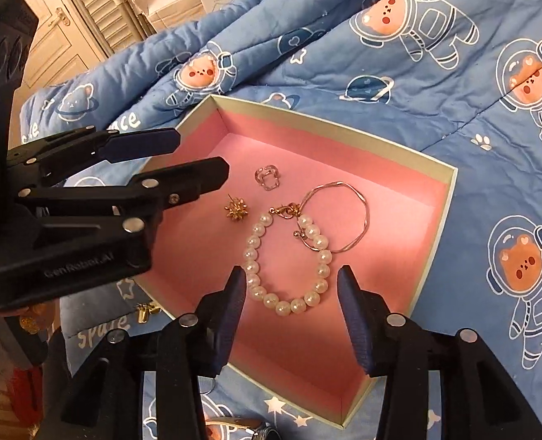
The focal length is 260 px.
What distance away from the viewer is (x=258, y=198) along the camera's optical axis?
196 millimetres

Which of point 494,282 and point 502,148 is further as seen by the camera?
point 502,148

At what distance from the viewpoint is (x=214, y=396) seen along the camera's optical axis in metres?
0.139

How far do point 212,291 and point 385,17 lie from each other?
26.0 centimetres

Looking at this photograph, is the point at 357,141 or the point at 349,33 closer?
the point at 357,141

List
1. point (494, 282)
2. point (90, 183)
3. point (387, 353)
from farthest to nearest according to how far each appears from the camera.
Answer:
point (90, 183), point (494, 282), point (387, 353)

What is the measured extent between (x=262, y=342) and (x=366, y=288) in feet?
0.244

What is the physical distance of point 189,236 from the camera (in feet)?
0.648

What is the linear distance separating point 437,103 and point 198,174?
0.212 m

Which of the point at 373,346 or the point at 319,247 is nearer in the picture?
the point at 373,346

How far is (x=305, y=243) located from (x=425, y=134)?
0.461 feet

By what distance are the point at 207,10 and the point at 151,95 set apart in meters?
0.304

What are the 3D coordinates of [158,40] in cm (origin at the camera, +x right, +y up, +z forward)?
(-13.7, 20.7, 22.2)

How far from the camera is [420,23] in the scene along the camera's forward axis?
0.431 ft

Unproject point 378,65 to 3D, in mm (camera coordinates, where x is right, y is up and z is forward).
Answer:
(97, 141, 186)

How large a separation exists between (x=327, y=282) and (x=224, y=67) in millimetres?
224

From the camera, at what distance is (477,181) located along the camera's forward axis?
15.0 cm

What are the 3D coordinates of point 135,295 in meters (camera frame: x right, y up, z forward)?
(-0.114, -0.064, 0.185)

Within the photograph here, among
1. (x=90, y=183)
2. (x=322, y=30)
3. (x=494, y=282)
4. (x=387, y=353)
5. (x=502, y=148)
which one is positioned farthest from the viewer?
(x=90, y=183)

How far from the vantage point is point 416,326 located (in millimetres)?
70

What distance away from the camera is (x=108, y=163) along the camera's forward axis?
0.776ft

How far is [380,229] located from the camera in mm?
162

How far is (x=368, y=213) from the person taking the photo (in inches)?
6.62
